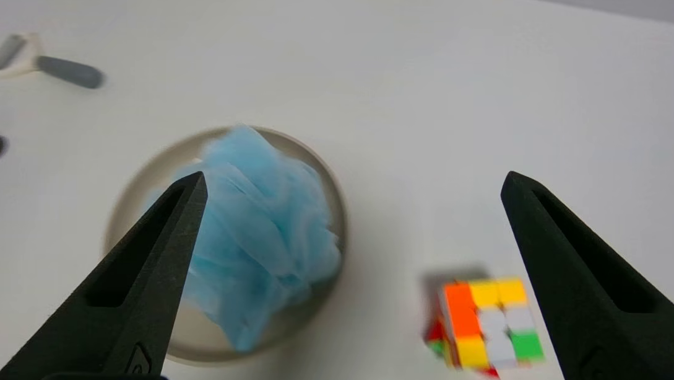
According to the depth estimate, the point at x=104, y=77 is 46.3cm from the camera.
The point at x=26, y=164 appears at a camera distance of 40.2cm.
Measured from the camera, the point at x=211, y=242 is 26.6cm away.
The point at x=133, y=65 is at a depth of 47.3cm.
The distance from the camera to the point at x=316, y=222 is 28.9cm.
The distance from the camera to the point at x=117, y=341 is 6.9cm.
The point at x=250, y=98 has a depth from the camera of 44.9cm.
